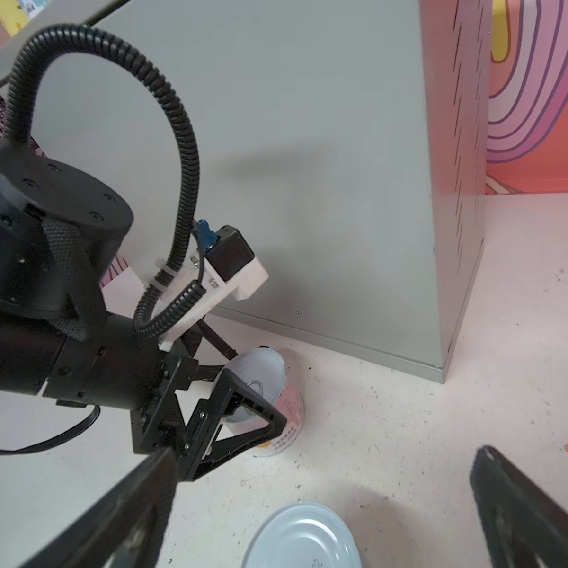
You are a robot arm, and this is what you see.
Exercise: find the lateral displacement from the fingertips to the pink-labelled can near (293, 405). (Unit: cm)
2.5 centimetres to the left.

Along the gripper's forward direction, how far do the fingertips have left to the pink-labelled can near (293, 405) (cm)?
Approx. 15.8 centimetres.

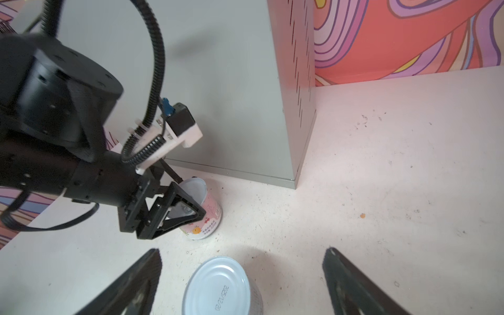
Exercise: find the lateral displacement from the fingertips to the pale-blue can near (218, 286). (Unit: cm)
2.3 centimetres to the left.

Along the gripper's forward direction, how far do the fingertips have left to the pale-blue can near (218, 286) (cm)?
Approx. 4.8 centimetres.

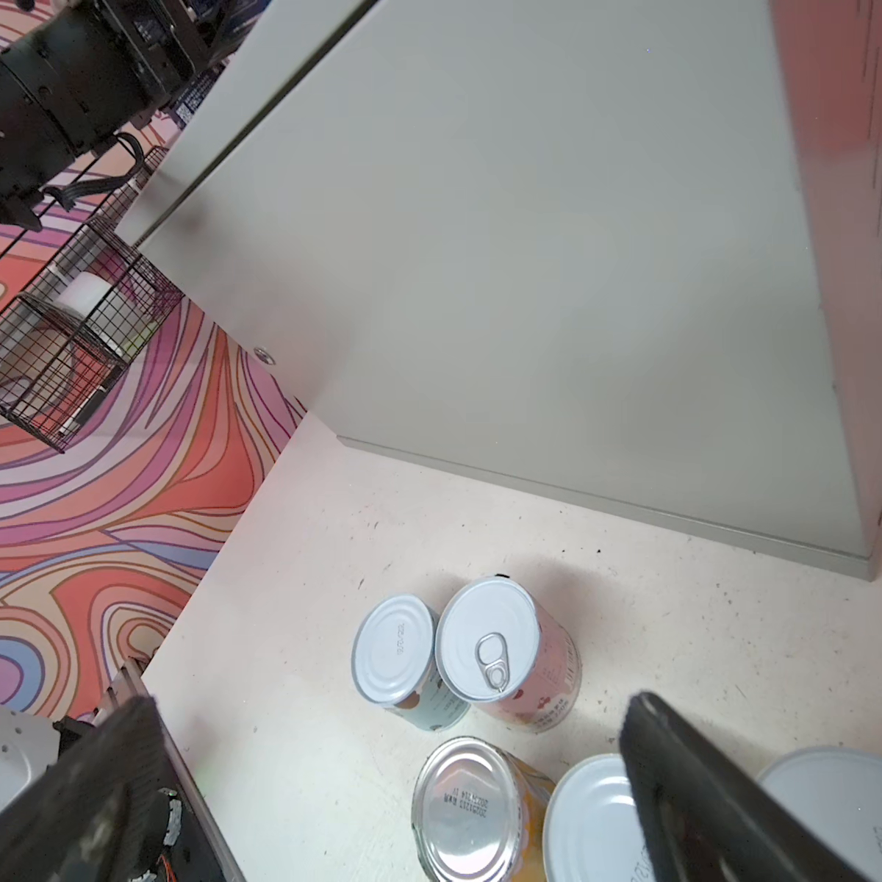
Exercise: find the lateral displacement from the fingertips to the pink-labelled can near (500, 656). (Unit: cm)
7.0 centimetres to the right.

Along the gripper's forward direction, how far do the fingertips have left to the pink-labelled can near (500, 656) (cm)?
Approx. 15.0 centimetres.

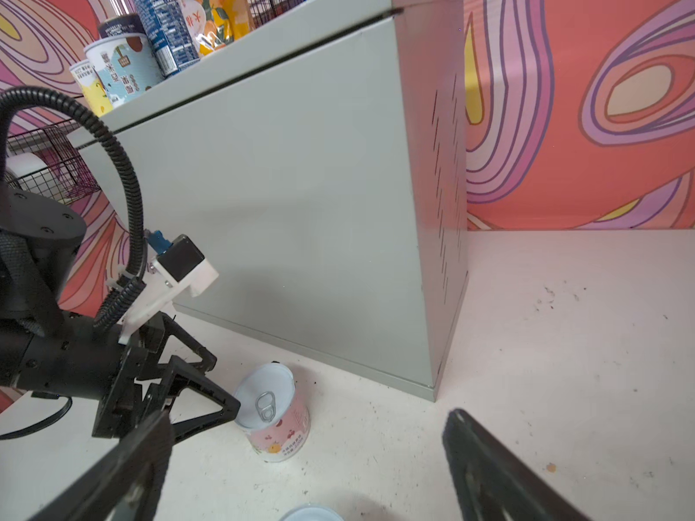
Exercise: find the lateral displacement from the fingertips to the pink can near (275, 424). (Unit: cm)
2.9 centimetres to the left.

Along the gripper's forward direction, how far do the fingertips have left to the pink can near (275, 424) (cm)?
Approx. 12.8 centimetres.

